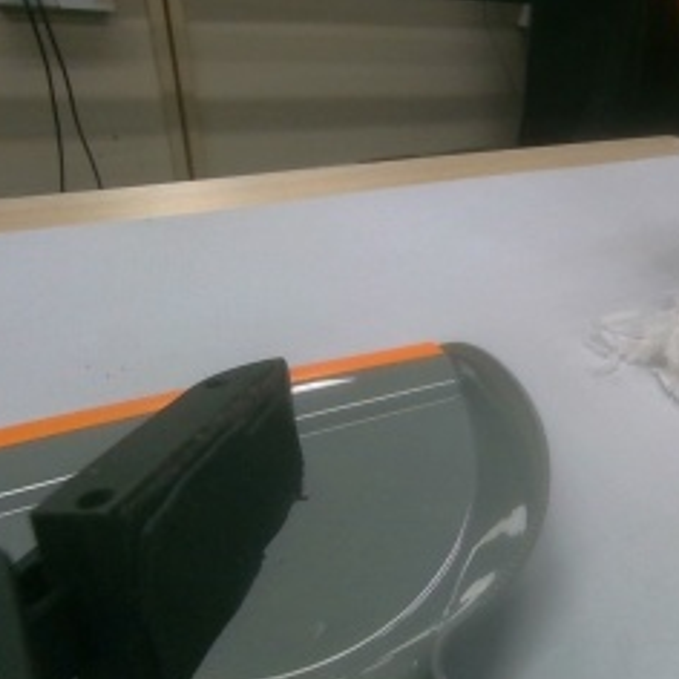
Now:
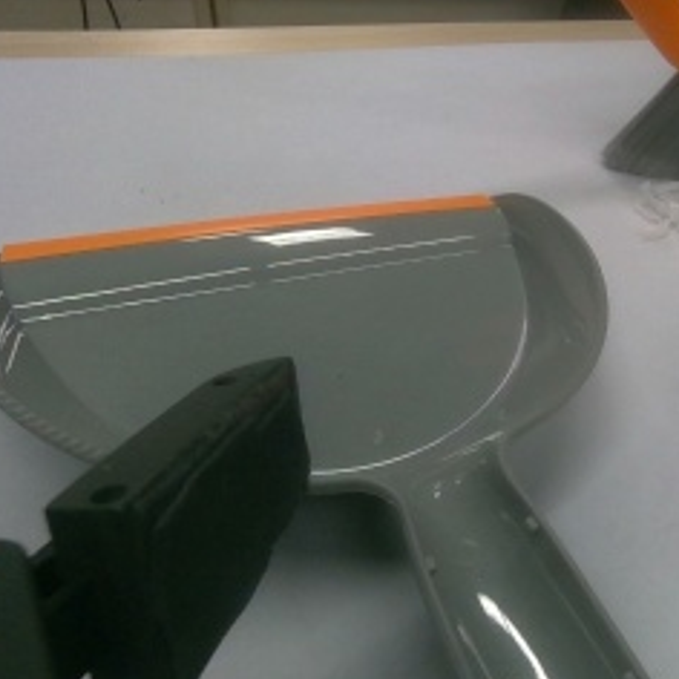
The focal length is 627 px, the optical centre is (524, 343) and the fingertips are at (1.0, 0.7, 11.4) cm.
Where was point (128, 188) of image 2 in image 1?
[73, 365]
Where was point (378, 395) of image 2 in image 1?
[320, 580]
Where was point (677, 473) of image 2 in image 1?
[634, 638]
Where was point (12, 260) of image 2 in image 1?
out of view
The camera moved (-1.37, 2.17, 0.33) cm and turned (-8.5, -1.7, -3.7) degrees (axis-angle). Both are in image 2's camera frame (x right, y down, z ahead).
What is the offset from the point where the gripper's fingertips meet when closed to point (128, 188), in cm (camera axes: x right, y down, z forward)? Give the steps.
Match in image 1: (73, 365)
Lens distortion: small
With the camera's turn undone = (73, 365) rotated by (8.5, 1.7, 3.7) degrees = (99, 244)
Shift in y = 244 - 188 = 56 px
Pixels from centre = 244 - 343 = -99 px
Depth = (focal length * move down - pixels from centre * move ahead) / shift = (627 * 2.17 - (-99) * 0.33) / 56 = (1360.59 - (-32.67)) / 56 = 1393.26 / 56 = 24.9 cm
Right of the camera: about -16.0 cm
Down from the camera: about -6.2 cm
From the fingertips = (right, down, depth) - fingertips = (-16.0, -6.2, 24.9) - (1.0, 0.7, 11.4) = (-17.0, -6.9, 13.5) cm
Between the fingers? no
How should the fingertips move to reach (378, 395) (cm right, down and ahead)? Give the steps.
Match in image 1: (320, 580)
Lens distortion: small
With the camera's turn undone = (320, 580) rotated by (8.5, 1.7, 3.7) degrees = (337, 465)
Shift in y = 465 - 395 = 70 px
Pixels from centre = 465 - 343 = 122 px
Depth = (focal length * move down - pixels from centre * move ahead) / shift = (627 * 2.17 - 122 * 0.33) / 70 = (1360.59 - 40.26) / 70 = 1320.33 / 70 = 18.9 cm
Right of the camera = (x - centre x) * depth / focal length = (378 - 524) * 18.9 / 627 = -4.4 cm
Down from the camera = (y - centre y) * depth / focal length = (395 - 343) * 18.9 / 627 = 1.6 cm
From the fingertips = (right, down, depth) - fingertips = (-4.4, 1.6, 18.9) - (1.0, 0.7, 11.4) = (-5.4, 0.9, 7.5) cm
Between the fingers? no
